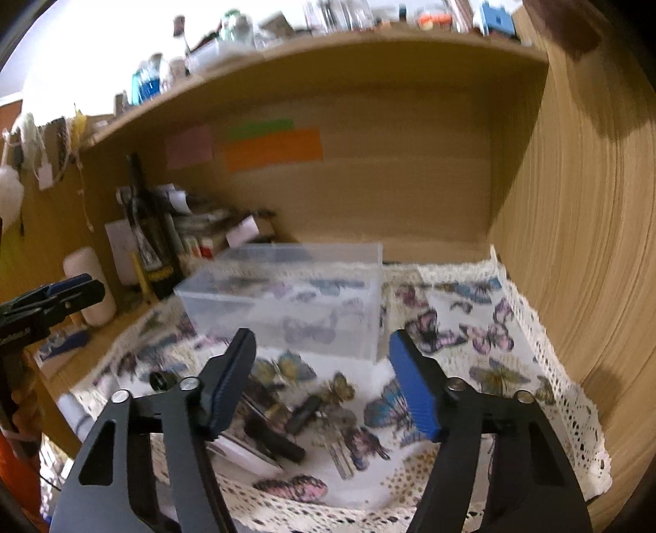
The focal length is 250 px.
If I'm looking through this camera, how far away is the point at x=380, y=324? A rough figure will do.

32 centimetres

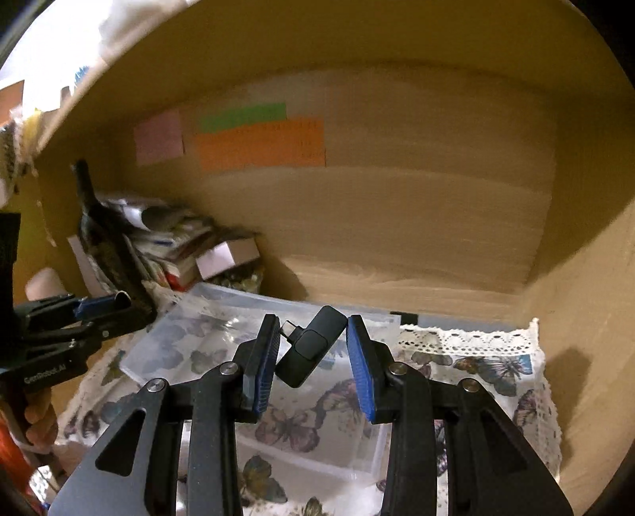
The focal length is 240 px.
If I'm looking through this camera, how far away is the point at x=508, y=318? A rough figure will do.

30 centimetres

